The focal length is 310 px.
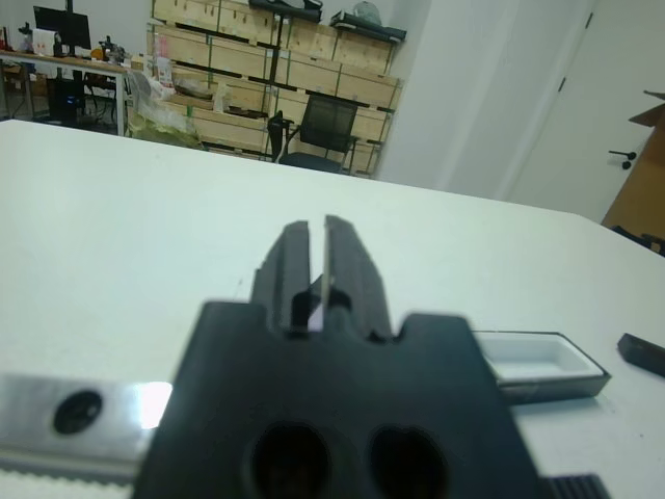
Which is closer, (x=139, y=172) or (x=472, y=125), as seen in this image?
(x=139, y=172)

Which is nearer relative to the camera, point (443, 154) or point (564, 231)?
point (564, 231)

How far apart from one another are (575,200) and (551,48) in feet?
4.407

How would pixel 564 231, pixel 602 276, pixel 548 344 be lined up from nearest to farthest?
pixel 548 344
pixel 602 276
pixel 564 231

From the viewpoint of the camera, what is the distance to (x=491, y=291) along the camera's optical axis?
0.353 m

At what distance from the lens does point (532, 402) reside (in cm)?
21.5

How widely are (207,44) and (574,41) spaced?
10.586 ft

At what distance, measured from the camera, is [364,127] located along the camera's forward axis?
3.138 m

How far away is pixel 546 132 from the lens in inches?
109.14

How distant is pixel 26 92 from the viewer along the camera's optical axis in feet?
9.923

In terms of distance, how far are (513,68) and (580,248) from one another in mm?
2902

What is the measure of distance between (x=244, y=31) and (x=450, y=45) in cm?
183.5

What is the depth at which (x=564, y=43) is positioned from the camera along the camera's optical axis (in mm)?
2538

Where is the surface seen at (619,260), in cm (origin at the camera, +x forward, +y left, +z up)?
(54.9, -55.4, -1.6)

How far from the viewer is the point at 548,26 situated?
98.18 inches

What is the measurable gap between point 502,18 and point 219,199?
3.249m

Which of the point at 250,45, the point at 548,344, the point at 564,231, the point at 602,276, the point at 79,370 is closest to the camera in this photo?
the point at 79,370

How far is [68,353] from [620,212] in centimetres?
262.3

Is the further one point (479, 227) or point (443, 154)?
point (443, 154)

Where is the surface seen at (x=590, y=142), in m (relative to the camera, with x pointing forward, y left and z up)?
(2.337, -2.126, 0.845)

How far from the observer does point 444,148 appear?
116.81 inches

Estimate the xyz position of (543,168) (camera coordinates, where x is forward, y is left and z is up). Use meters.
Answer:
(2.742, -2.041, 0.745)

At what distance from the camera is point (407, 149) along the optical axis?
2997mm
